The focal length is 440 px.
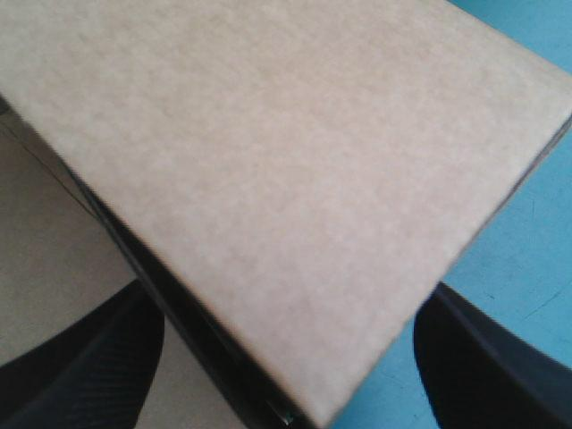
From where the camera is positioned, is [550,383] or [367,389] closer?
[550,383]

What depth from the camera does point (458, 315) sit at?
0.321 feet

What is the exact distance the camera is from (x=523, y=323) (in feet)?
0.85

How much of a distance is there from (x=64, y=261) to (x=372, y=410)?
0.20m

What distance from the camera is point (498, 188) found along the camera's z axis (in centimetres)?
9.0

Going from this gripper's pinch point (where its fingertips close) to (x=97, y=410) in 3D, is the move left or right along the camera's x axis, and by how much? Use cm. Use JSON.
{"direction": "left", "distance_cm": 3.7}

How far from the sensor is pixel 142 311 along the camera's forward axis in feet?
0.34

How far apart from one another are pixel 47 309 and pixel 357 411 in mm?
187

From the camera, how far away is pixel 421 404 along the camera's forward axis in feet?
0.80

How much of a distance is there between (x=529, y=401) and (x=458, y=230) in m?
0.03

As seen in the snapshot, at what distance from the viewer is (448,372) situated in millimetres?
101

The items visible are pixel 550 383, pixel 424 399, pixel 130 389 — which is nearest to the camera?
pixel 550 383

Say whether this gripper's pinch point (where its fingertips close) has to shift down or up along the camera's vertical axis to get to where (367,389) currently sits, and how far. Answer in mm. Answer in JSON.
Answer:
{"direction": "down", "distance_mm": 76}

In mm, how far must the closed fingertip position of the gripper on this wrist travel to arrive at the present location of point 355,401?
151

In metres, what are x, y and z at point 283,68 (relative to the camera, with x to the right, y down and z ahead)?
(0.000, -0.029, 0.102)

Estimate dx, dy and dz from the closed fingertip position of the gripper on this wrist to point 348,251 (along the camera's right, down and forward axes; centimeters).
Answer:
(1.1, -2.1, -3.9)

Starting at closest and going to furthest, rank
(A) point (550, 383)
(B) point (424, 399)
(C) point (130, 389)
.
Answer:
(A) point (550, 383) < (C) point (130, 389) < (B) point (424, 399)

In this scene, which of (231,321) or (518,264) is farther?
(518,264)

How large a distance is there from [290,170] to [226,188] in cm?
1.3

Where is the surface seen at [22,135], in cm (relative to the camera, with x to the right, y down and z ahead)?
(-17.9, -4.0, 30.4)

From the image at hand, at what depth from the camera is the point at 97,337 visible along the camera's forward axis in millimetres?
86

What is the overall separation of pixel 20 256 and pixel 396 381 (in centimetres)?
23.5

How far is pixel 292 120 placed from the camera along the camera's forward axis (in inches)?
3.77

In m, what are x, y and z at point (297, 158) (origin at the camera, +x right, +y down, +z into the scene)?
(0.003, -0.007, 0.092)

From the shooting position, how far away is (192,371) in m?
0.25

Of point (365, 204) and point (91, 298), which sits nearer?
point (365, 204)

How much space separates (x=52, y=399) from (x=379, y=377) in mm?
214
